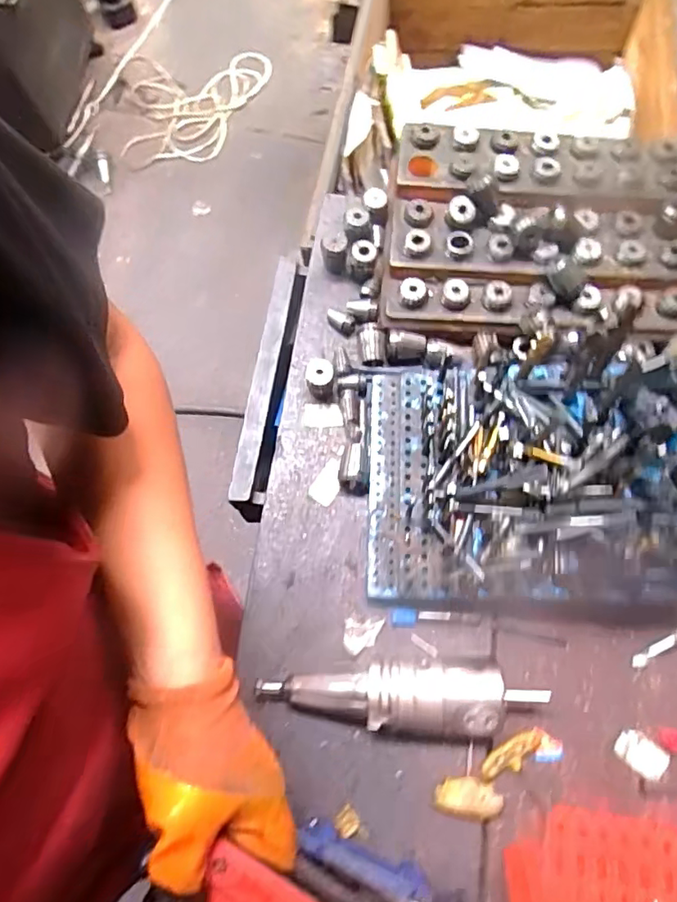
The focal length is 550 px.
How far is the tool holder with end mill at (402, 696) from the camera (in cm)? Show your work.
Edges: (256, 682), (549, 702)
Real size ≈ 25.7 cm
Size in pixels = √((549 - 256)² + (702 - 682)²) = 294 px
Depth = focal length · real size / size in pixels = 550 · 25.7 / 294 = 48.1 cm
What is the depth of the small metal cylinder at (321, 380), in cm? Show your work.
Edges: (319, 358), (319, 401)
Real size ≈ 4.6 cm
Size in pixels = 401 - 358 = 43 px
Depth = focal length · real size / size in pixels = 550 · 4.6 / 43 = 58.8 cm
